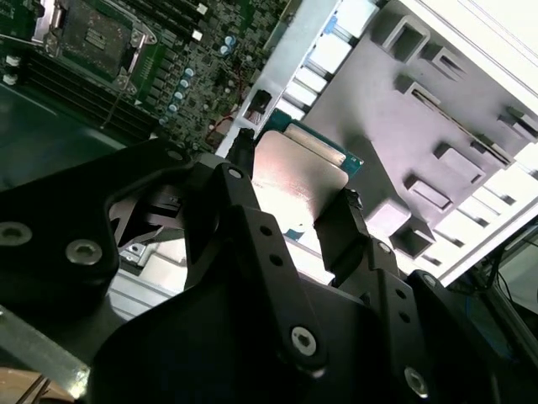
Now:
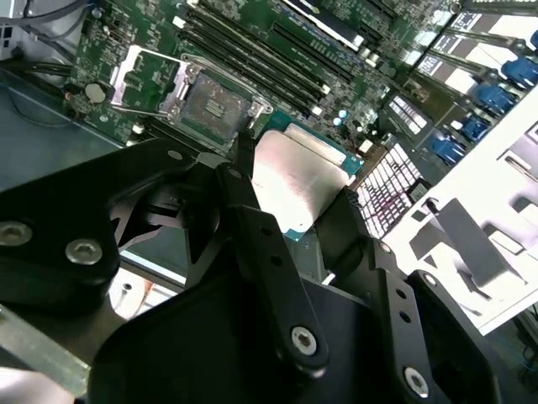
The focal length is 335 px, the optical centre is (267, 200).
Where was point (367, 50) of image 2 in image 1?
out of view
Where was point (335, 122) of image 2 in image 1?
[223, 51]
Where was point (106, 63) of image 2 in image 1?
out of view
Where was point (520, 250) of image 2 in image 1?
[447, 204]
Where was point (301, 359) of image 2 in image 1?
on the gripper
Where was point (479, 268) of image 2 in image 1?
[368, 203]
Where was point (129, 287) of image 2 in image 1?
hidden
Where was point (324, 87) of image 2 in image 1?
[200, 5]
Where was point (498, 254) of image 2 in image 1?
[387, 186]
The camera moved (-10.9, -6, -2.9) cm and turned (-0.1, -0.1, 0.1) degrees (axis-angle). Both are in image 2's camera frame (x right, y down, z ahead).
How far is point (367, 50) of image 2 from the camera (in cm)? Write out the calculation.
Same point in image 1: out of view, so can't triangulate
Depth ≈ 25.7 cm
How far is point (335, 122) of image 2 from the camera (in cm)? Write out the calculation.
Same point in image 1: (223, 51)
Lens distortion: small
With the camera's turn undone = (223, 51) rotated by (0.1, 0.1, -0.1) degrees = (223, 50)
Parallax in x = 223 - 335 = -112 px
Pixels from centre = 223 - 267 = -44 px
Depth = (focal length * move right - pixels from centre * move ahead) / parallax = (335 * (-10.9) - (-44) * (-2.9)) / (-112) = (-3651.5 - 127.6) / (-112) = -3779.1 / (-112) = 33.7 cm
